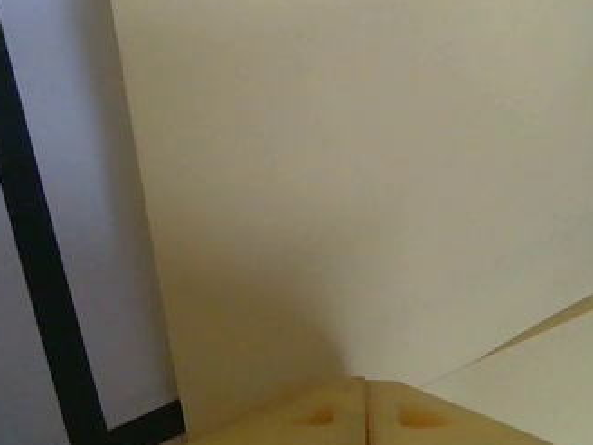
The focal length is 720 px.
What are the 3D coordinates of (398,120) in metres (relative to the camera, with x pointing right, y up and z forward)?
(0.015, 0.015, 0.101)

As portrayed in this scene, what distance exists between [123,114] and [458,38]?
0.175 feet

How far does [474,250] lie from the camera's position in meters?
0.11

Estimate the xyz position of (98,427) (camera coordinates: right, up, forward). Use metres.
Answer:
(-0.021, -0.022, 0.082)

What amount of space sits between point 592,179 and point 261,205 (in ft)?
0.22

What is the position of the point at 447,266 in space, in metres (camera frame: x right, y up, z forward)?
(0.023, -0.006, 0.107)

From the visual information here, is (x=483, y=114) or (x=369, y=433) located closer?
(x=369, y=433)

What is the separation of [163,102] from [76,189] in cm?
1.4

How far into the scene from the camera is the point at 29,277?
0.254ft

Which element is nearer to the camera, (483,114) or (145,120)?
(145,120)

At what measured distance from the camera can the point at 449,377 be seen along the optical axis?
0.11m

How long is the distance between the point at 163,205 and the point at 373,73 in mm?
35

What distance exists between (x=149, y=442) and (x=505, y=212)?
6.3cm

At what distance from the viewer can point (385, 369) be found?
0.10 meters

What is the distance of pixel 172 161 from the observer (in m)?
0.09

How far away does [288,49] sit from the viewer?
0.09m

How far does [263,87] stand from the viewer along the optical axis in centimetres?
9.0

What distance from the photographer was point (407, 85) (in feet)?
0.33

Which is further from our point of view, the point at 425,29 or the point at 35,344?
the point at 425,29

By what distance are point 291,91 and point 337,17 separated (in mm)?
13

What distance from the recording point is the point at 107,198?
81 millimetres
